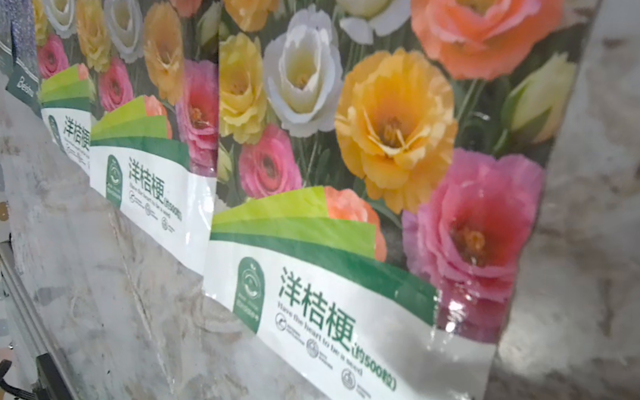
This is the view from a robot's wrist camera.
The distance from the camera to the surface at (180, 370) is 22.6 centimetres.
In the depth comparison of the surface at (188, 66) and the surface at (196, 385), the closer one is the surface at (188, 66).
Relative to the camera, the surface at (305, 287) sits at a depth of 13.2 centimetres.
